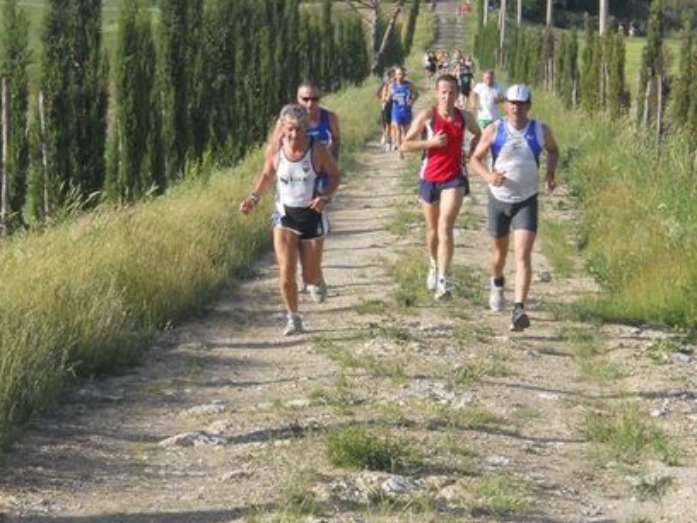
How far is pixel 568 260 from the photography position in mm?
16528

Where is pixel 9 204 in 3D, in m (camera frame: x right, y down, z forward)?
(-4.40, -0.74, 21.72)

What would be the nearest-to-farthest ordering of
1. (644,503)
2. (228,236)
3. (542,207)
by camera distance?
1. (644,503)
2. (228,236)
3. (542,207)

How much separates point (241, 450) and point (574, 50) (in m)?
38.9

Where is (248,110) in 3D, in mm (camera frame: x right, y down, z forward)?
(-2151, -3255, 35972)

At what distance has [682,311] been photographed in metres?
12.9

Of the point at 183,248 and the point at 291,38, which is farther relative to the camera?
the point at 291,38

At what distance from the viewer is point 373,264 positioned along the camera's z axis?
16.2 m

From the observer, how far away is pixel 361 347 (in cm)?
1158

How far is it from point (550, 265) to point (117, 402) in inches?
289

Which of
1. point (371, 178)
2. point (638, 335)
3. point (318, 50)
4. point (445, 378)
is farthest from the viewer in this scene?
point (318, 50)

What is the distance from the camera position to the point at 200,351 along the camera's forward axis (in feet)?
38.6

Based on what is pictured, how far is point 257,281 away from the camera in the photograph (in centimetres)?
1541

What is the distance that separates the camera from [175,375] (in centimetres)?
1084

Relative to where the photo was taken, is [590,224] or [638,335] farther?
[590,224]

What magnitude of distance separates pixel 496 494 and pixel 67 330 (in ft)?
12.5

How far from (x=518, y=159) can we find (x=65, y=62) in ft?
34.4

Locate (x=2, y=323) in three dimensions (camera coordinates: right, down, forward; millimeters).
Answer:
(-2024, 365, 9783)

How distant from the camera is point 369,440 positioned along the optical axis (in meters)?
8.29

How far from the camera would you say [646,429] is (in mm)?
9473

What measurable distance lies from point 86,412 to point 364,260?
7.13 meters

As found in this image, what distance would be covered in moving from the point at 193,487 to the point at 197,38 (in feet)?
68.1

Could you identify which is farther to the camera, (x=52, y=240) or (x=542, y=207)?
(x=542, y=207)
